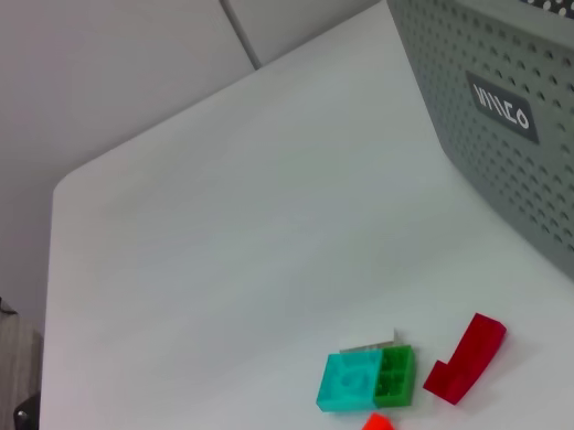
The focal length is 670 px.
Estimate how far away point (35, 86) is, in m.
0.648
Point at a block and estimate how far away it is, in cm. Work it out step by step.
Location: (349, 382)
Edges: (320, 383), (415, 373)
Size in the image = √((415 - 320)² + (383 - 373)²) = 96 px
Physical size ≈ 5.0 cm
Depth = focal length · physical size / size in the image = 670 · 5.0 / 96 = 34.9 cm
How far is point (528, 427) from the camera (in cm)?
30.0
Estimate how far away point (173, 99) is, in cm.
70.0
